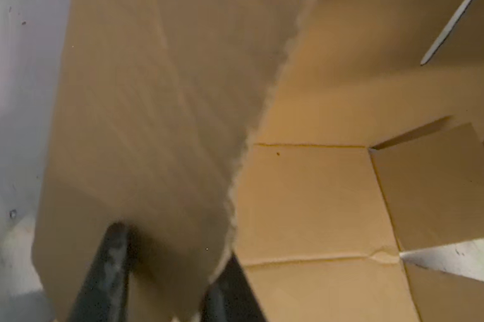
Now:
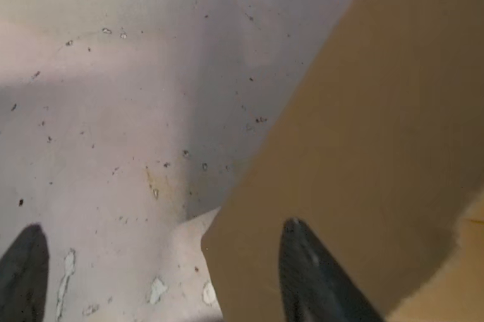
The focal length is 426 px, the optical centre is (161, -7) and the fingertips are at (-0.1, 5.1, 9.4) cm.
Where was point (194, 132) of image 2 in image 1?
[0, 173]
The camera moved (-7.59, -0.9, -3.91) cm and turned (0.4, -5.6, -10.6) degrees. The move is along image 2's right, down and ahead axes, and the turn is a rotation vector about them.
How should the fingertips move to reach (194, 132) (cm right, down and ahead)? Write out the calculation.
In image 1: (0, 173)
Lens distortion: small
Without the rotation = (0, 173) rotated by (-0.4, 5.6, 10.6) degrees = (16, 142)
Disparity in x = 16 - 194 = -178 px
Pixels from centre = 16 - 161 = -145 px
Depth = (focal length * move right - pixels from centre * move ahead) / disparity = (426 * (-7.59) - (-145) * (-3.91)) / (-178) = (-3233.34 - 566.95) / (-178) = -3800.29 / (-178) = 21.3 cm
Right of the camera ≈ 1.7 cm
Down from the camera ≈ 6.5 cm
Offset = (right, down, depth) - fingertips = (1.7, 6.5, 21.3) - (-0.1, 5.1, 9.4) = (1.8, 1.4, 11.9) cm
Between the fingers? no
